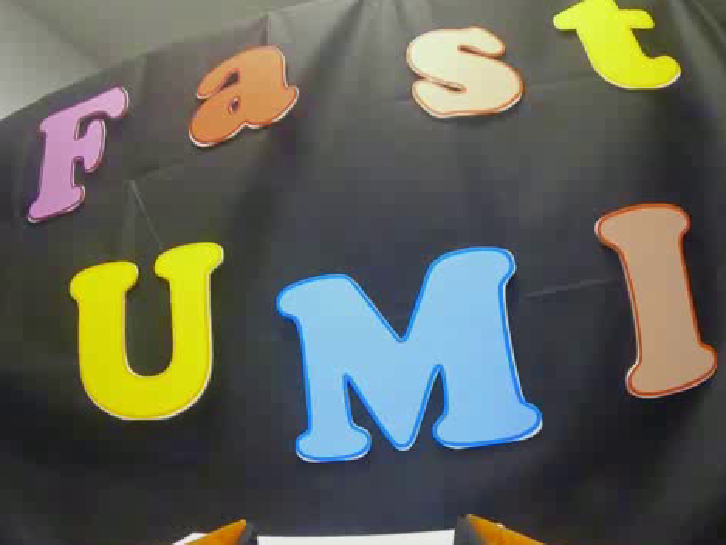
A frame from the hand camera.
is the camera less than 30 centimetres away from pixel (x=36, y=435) no
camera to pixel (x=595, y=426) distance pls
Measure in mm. 575 millimetres
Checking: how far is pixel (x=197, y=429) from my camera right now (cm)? 67.7 centimetres
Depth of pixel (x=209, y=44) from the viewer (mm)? 949 millimetres
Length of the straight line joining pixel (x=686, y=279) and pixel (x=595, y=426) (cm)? 26.7 centimetres
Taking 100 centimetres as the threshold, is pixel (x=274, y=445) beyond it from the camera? no
